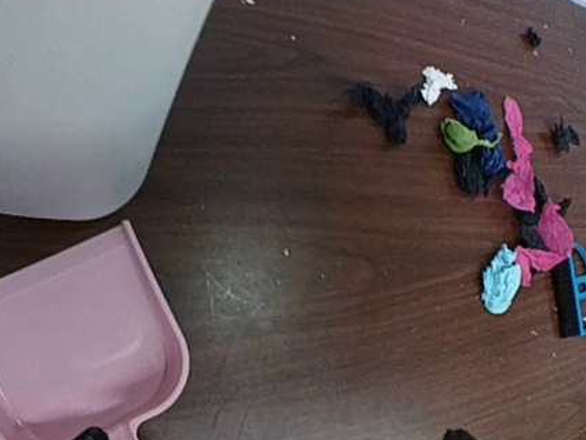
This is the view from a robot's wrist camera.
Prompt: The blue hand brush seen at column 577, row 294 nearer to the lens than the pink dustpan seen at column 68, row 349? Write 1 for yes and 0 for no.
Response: 0

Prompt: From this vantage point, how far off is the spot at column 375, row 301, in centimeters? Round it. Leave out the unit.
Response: 37

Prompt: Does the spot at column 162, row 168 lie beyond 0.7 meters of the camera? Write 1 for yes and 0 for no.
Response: 0

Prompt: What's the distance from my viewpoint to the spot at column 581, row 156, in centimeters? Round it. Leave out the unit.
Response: 54

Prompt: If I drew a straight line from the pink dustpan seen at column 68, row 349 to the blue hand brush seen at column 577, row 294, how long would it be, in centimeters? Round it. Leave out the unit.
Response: 51

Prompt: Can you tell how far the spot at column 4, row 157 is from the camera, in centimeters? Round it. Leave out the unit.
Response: 17

